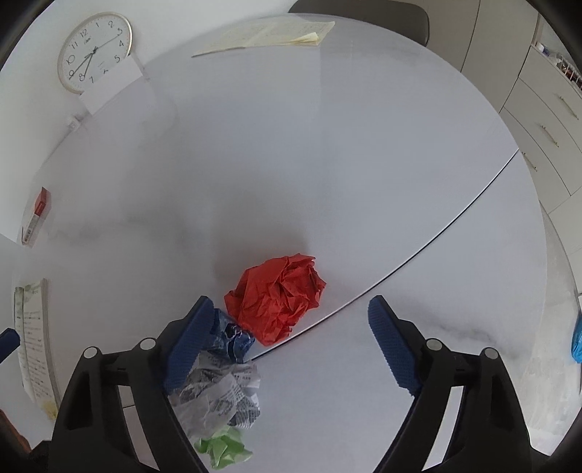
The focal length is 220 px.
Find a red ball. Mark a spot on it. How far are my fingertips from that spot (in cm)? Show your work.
Where the fingertips would meet: at (292, 301), depth ≈ 12.9 cm
Red ball: at (278, 298), depth ≈ 12.1 cm
Ahead = object depth - fingertip depth = 12.1 - 12.9 = -0.8 cm
Right of the fingertips ≈ -0.7 cm
Down from the fingertips ≈ -0.4 cm
Distance = sqrt(ahead^2 + right^2 + down^2) = sqrt((-0.8)^2 + (-0.7)^2 + (-0.4)^2) = 1.1 cm
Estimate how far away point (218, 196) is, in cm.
19.6
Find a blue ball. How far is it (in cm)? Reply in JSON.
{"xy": [233, 337], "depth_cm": 13.2}
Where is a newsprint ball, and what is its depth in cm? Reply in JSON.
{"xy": [218, 397], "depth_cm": 9.8}
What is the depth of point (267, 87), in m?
0.25
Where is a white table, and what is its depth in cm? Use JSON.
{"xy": [327, 164], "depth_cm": 19.5}
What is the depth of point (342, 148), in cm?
20.0
